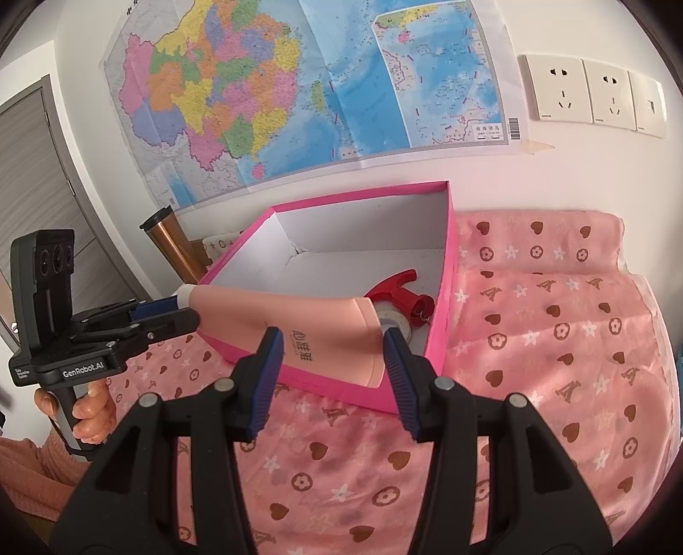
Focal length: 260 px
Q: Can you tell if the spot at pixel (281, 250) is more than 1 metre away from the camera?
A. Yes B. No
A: B
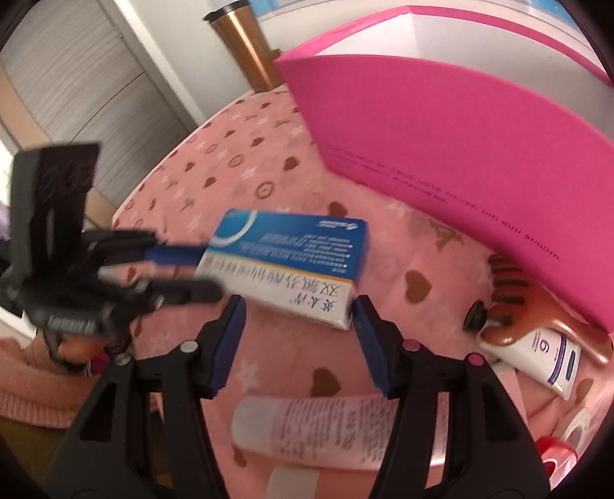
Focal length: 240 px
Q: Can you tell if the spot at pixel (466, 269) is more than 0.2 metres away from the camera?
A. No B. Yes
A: A
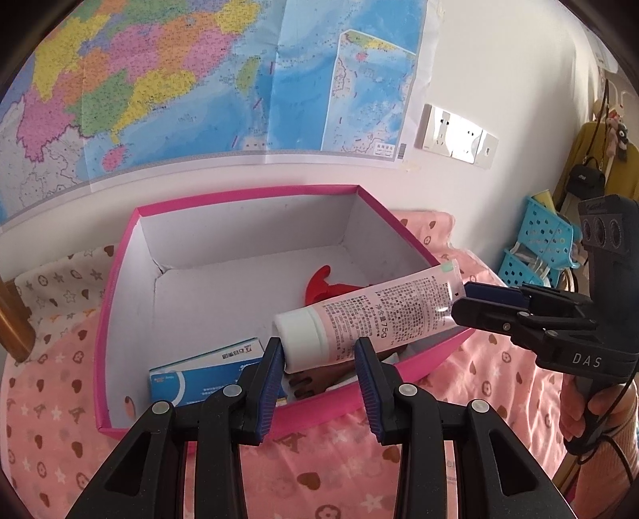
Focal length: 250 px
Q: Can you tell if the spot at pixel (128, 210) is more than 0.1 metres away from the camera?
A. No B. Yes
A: B
